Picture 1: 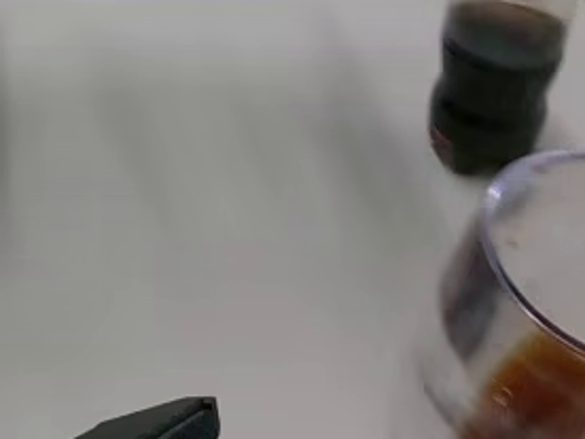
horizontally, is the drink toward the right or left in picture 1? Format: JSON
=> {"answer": "right"}
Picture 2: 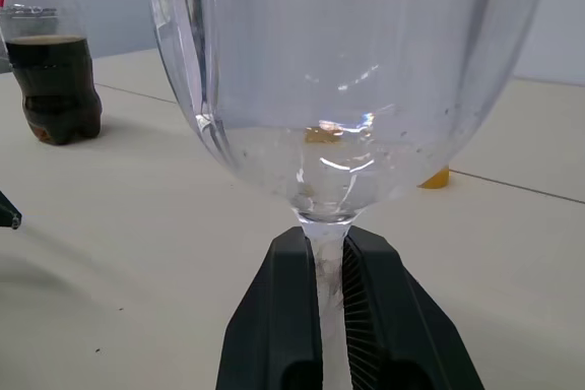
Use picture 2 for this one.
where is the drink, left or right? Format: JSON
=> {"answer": "left"}
